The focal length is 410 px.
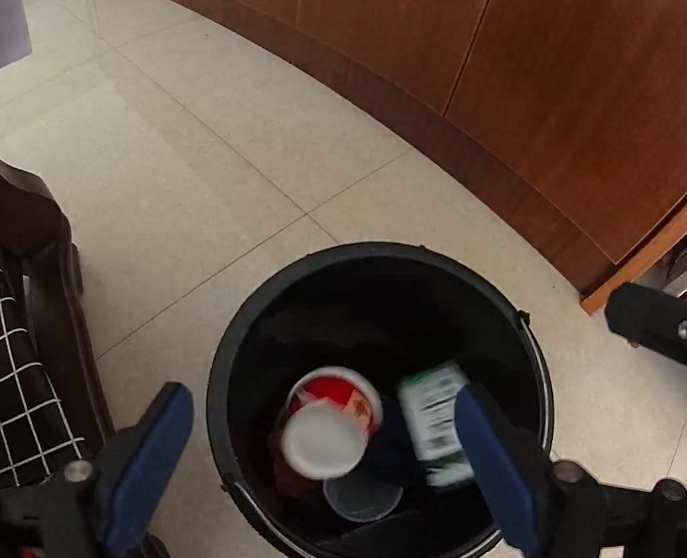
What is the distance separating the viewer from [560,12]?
15.31 inches

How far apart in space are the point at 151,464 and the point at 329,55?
32.85 inches

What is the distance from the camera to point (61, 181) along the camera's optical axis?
593 mm

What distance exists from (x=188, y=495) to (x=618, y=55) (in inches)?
29.53

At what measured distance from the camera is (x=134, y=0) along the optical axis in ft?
3.340

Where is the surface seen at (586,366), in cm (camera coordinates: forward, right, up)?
(57.3, 40.3, -14.2)

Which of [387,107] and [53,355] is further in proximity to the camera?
[387,107]

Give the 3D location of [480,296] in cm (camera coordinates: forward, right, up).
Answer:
(31.1, 10.9, -1.4)

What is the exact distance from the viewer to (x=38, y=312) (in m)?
0.376

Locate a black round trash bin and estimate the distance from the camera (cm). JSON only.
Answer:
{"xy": [238, 354], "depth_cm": 25.5}

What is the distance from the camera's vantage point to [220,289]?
0.541 meters

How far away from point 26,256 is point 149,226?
0.687 feet

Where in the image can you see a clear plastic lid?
[363,498]

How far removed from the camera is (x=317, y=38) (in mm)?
734

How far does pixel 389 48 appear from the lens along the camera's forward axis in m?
0.633

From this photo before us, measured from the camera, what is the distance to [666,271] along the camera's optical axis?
0.669m

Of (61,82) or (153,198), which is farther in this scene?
(61,82)

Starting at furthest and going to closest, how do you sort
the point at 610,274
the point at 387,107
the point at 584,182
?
the point at 387,107 → the point at 610,274 → the point at 584,182

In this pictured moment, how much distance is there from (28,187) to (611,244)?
31.78 inches
